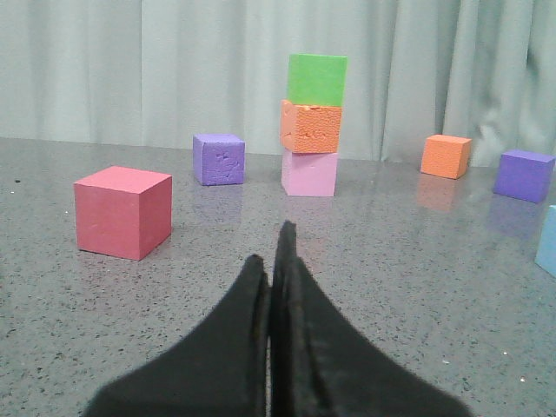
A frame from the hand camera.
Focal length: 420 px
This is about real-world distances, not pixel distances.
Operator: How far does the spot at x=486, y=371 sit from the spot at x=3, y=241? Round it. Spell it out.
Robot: Thirty-nine centimetres
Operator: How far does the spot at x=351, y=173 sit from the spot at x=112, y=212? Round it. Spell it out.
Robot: Forty-three centimetres
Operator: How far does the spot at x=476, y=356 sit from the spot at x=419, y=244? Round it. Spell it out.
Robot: Seventeen centimetres
